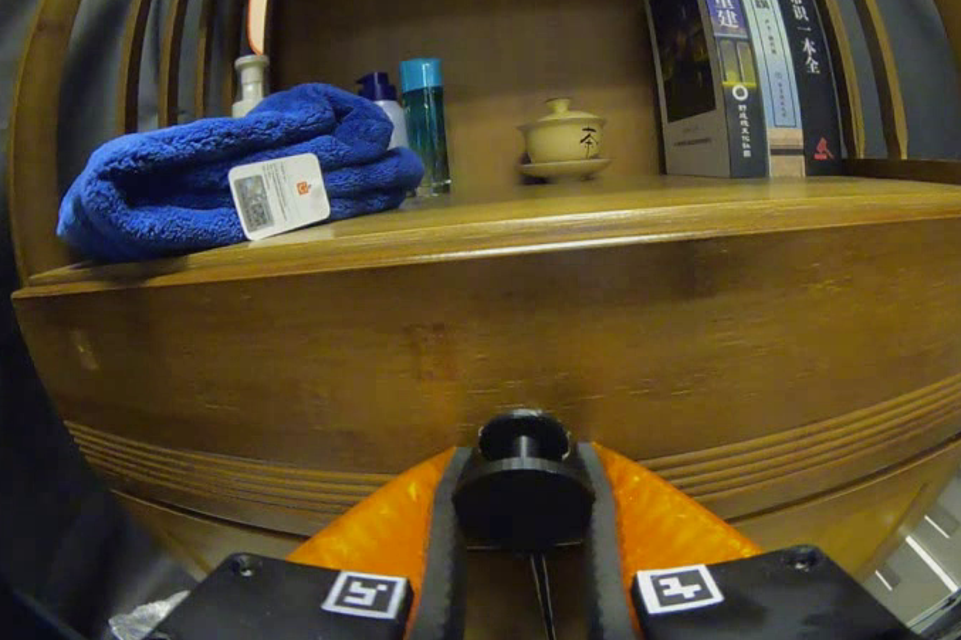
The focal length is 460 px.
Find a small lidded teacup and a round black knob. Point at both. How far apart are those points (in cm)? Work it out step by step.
Small lidded teacup: pixel (564, 138), depth ~ 40.2 cm
Round black knob: pixel (523, 481), depth ~ 10.5 cm
Offset across the image ~ 20.2 cm
Depth offset = 40.2 - 10.5 = 29.7 cm
Total distance = sqrt(offset across the image**2 + depth offset**2) = sqrt(20.2**2 + 29.7**2) = 35.9 cm
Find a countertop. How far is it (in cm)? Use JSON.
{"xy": [598, 212], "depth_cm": 15.0}
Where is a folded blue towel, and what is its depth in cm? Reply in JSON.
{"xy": [217, 163], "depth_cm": 16.0}
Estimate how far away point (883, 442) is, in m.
0.146
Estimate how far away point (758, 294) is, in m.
0.139
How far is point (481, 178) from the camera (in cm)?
51.2
